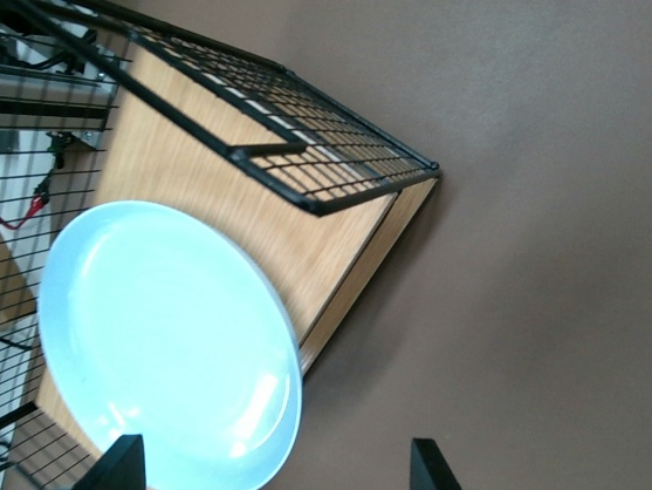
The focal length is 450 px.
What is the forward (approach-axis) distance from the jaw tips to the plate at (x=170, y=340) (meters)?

0.118 meters.

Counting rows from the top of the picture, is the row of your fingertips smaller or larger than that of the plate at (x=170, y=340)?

Larger.

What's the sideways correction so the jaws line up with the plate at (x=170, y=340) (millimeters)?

Left 76 millimeters.

